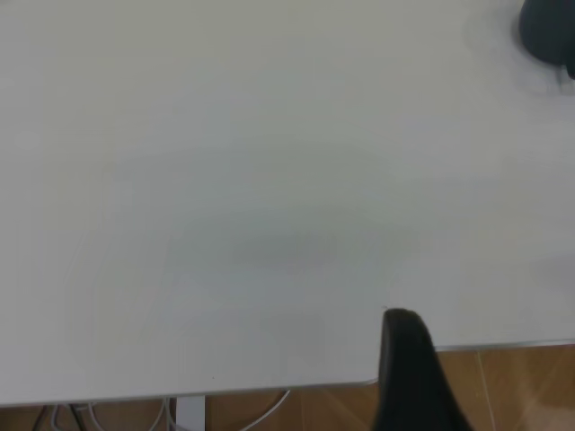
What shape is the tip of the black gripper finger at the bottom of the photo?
The tip of the finger is rounded.

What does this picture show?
It shows a mostly bare white table seen from above, with a dark object partly in view at the top right, a black gripper finger at the bottom, and cables on a brown floor beyond the table's edge.

does the camera sit more than 30 inches from the point seen at [548, 36]
(Y/N)
N

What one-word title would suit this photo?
Tabletop

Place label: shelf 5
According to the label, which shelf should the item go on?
Shelf 5

